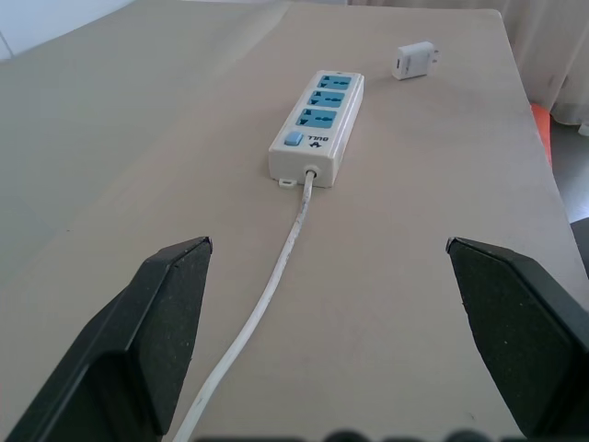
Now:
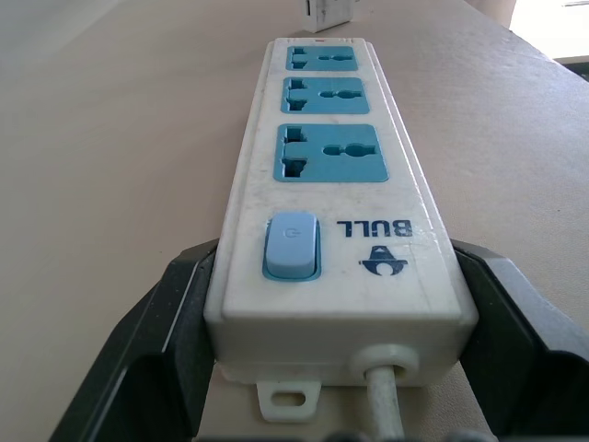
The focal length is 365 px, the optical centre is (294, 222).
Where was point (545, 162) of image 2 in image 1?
[438, 150]
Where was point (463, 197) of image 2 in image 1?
[387, 155]
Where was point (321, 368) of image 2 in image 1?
[297, 181]
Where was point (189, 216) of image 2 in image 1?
[271, 140]
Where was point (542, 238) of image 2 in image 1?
[408, 174]
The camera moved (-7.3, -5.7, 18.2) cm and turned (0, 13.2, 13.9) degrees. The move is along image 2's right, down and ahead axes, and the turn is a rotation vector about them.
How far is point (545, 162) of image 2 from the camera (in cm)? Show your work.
Match in image 1: (438, 150)
Lens distortion: small
Without the rotation = (438, 150) rotated by (0, -13.2, -13.9) degrees = (328, 133)
Shift in x = 328 − 545 = -217 px
Pixels from centre = 328 − 294 = 34 px
Depth = (focal length × move right − pixels from centre × move ahead) ÷ shift = (365 × (-7.3) − 34 × 18.2) ÷ (-217) = (-2664.5 − 618.8) ÷ (-217) = -3283.3 ÷ (-217) = 15.1 cm
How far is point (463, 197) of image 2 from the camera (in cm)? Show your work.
Match in image 1: (387, 155)
Lens distortion: small
Without the rotation = (387, 155) rotated by (0, -13.2, -13.9) degrees = (284, 147)
Shift in x = 284 − 463 = -179 px
Pixels from centre = 284 − 294 = -10 px
Depth = (focal length × move right − pixels from centre × move ahead) ÷ shift = (365 × (-7.3) − (-10) × 18.2) ÷ (-179) = (-2664.5 − (-182)) ÷ (-179) = -2482.5 ÷ (-179) = 13.9 cm
